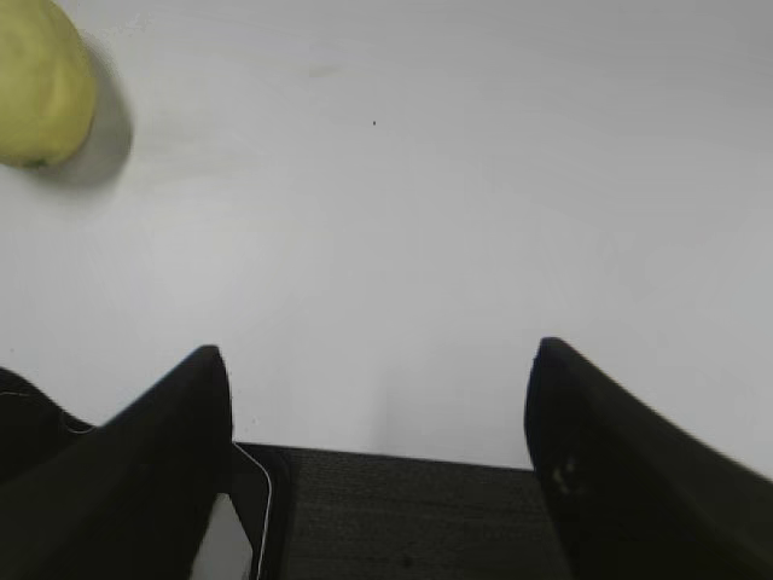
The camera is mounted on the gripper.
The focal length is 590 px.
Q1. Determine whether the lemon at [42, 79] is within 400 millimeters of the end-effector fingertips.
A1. Yes.

